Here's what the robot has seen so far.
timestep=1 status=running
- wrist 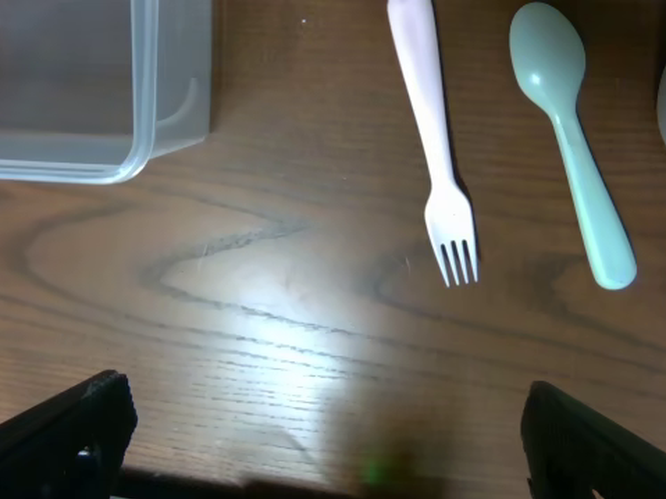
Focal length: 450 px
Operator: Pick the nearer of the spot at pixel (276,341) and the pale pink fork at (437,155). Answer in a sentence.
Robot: Measured from the camera, the closer of the spot at pixel (276,341) and the pale pink fork at (437,155) is the pale pink fork at (437,155).
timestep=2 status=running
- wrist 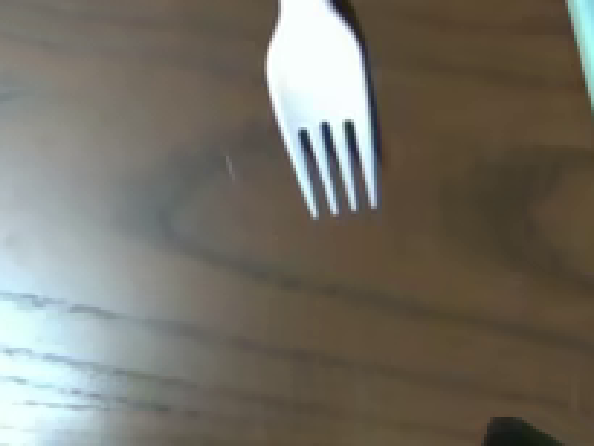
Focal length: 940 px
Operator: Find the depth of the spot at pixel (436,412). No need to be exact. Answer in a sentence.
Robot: The camera's distance to the spot at pixel (436,412) comes out to 0.30 meters.
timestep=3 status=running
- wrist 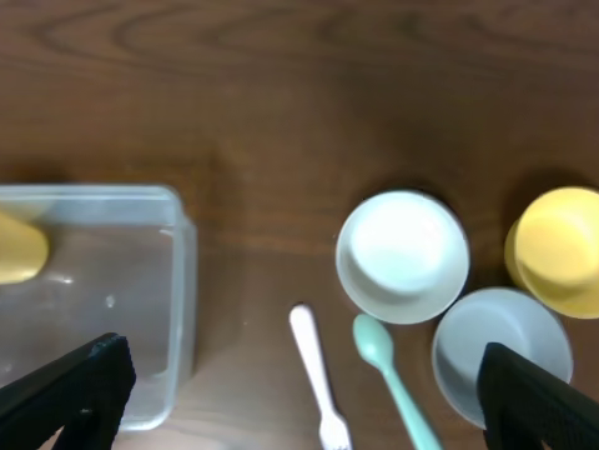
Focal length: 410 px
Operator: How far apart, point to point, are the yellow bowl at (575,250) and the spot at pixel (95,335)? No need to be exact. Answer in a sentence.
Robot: The direct distance between the yellow bowl at (575,250) and the spot at pixel (95,335) works out to 0.49 meters.
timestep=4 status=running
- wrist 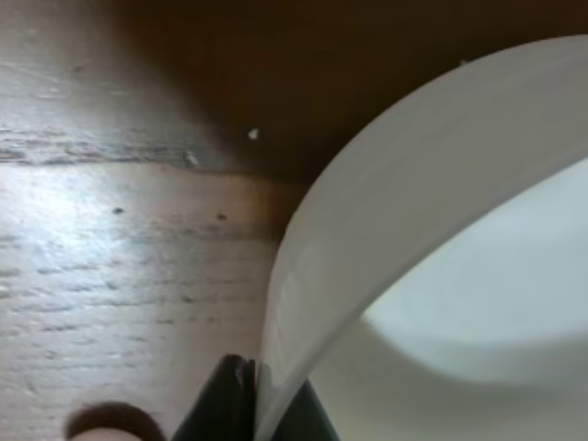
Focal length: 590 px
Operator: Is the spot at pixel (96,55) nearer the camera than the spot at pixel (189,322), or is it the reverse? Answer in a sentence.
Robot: For the spot at pixel (96,55) versus the spot at pixel (189,322), closer to the camera is the spot at pixel (96,55).
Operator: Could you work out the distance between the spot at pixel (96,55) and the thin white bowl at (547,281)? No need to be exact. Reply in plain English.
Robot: Straight-line distance, the spot at pixel (96,55) to the thin white bowl at (547,281): 0.10 meters.
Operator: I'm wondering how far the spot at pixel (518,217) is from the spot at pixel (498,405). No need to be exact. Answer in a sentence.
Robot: The real-world distance between the spot at pixel (498,405) and the spot at pixel (518,217) is approximately 0.05 meters.
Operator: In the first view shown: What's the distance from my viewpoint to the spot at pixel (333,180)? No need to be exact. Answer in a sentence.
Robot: Seen from the camera, the spot at pixel (333,180) lies at a depth of 0.26 meters.
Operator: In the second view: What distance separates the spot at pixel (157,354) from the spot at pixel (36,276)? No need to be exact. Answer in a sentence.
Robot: The real-world distance between the spot at pixel (157,354) and the spot at pixel (36,276) is approximately 0.04 meters.
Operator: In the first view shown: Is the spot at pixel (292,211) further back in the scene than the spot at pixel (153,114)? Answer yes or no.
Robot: Yes
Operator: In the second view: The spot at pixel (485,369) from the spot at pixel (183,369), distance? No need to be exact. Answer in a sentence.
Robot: Taking depth into account, the spot at pixel (485,369) and the spot at pixel (183,369) are 0.09 meters apart.
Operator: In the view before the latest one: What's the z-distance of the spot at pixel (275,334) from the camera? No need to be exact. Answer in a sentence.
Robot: Looking through the camera, the spot at pixel (275,334) is about 0.40 meters away.
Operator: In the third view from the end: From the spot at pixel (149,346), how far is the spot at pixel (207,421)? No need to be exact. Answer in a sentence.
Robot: The real-world distance between the spot at pixel (149,346) and the spot at pixel (207,421) is approximately 0.03 meters.
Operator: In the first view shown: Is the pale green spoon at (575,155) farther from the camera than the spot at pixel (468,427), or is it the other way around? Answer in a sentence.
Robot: Between the spot at pixel (468,427) and the pale green spoon at (575,155), the one that lies farther from the camera is the spot at pixel (468,427).
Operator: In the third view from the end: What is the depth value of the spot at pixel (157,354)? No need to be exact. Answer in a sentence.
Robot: The spot at pixel (157,354) has a depth from the camera of 0.29 meters.
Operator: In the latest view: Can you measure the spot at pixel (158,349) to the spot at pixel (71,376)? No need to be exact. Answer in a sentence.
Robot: A straight line from the spot at pixel (158,349) to the spot at pixel (71,376) would be 0.02 meters long.
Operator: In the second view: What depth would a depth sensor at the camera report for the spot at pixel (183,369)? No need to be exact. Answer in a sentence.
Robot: In camera coordinates, the spot at pixel (183,369) has a depth of 0.29 meters.
